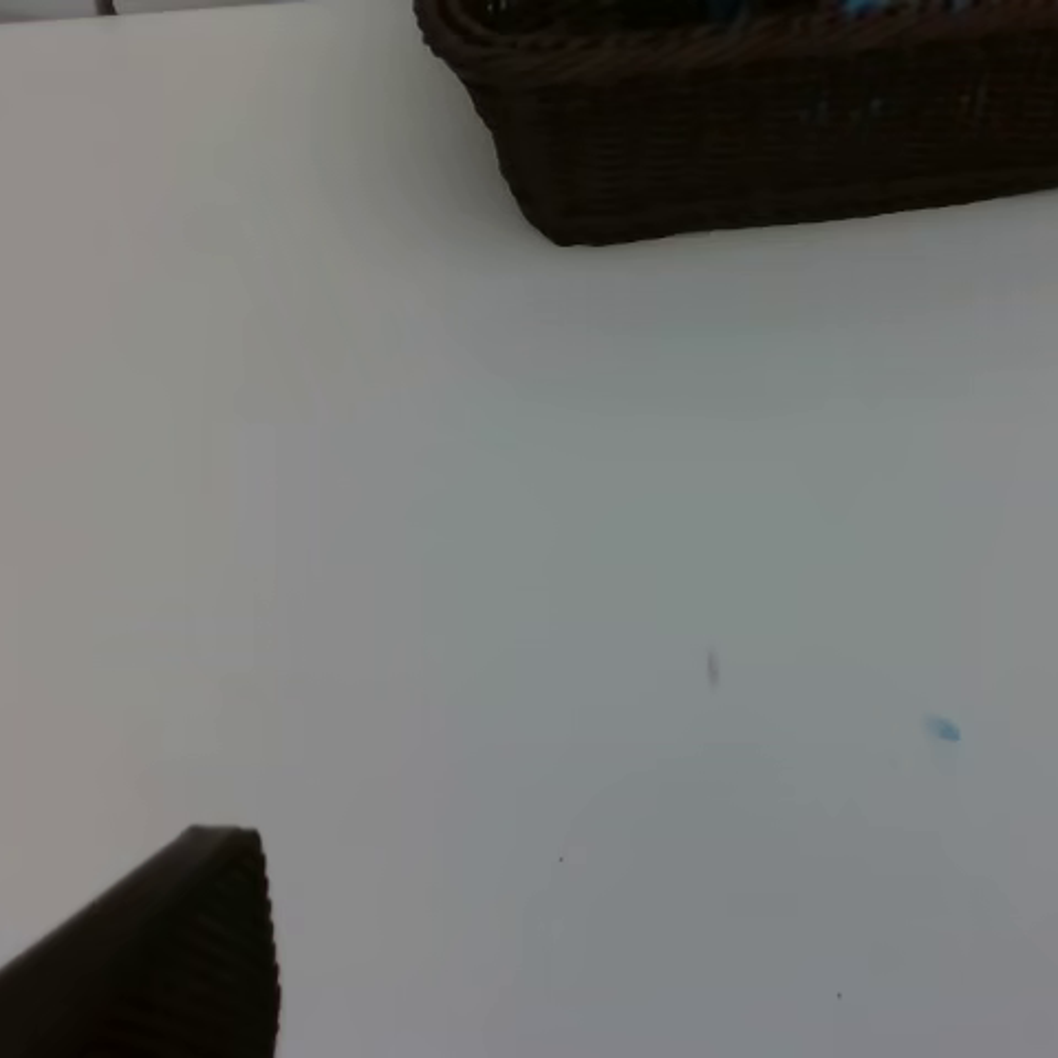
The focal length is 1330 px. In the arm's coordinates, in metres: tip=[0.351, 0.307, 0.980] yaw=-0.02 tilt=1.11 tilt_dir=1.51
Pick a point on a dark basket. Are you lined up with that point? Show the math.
Dark basket: at (812, 133)
Spot straight below the gripper: below the image
Error right in the image ≈ 0.066 m
Error up in the image ≈ 0.393 m
Image right, in the arm's axes = (cos(yaw), sin(yaw)) = (cos(-0.02), sin(-0.02)) = (1.000, -0.020)
Image up, in the arm's axes = (-sin(yaw), cos(yaw)) = (0.020, 1.000)
Move = error right × image right + error up × image up = 0.066 × (1.000, -0.020) + 0.393 × (0.020, 1.000) = (0.074, 0.392) m
New position = tip + move = (0.351, 0.307) + (0.074, 0.392) = (0.425, 0.699) m
Length of the move = √(0.074² + 0.392²) = 0.399 m
Lined up (within 0.02 m)? 0.399 ≥ 0.02, so no
